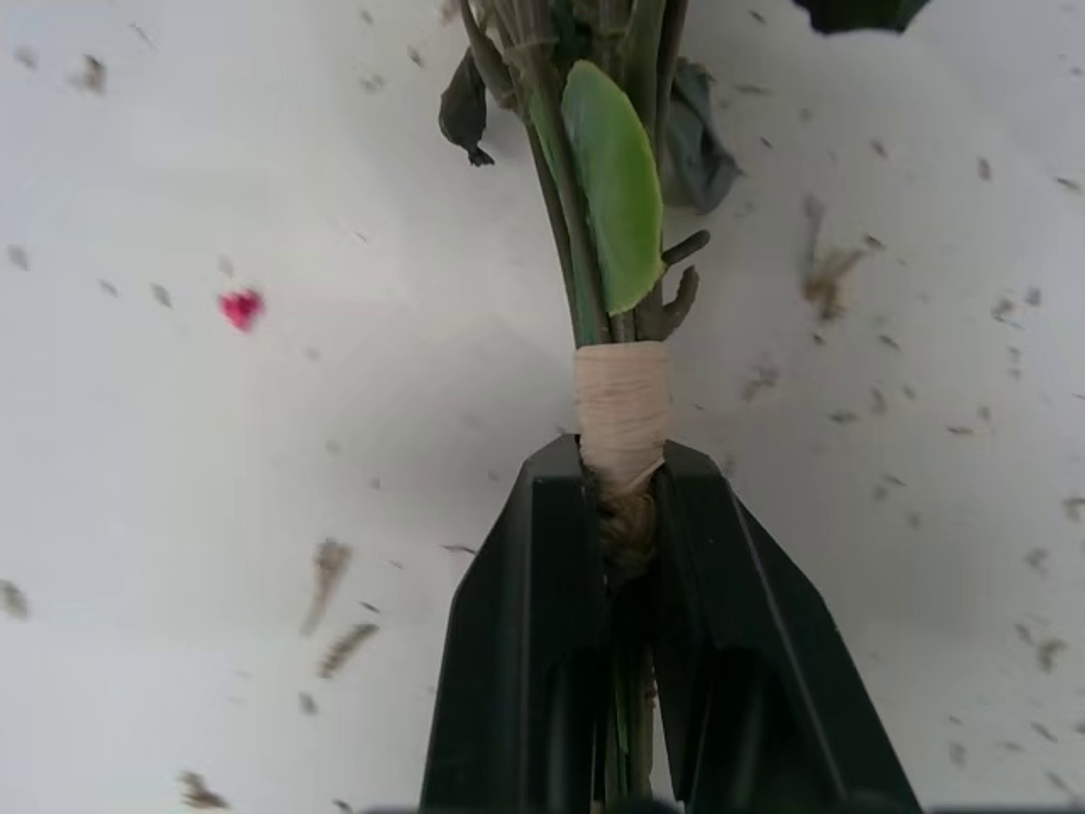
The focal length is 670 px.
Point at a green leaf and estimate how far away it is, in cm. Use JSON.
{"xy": [611, 178], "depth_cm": 8.0}
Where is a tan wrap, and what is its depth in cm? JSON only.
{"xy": [619, 409], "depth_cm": 8.3}
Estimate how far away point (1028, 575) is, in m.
0.120
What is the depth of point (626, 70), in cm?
8.6
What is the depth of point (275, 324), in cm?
12.0
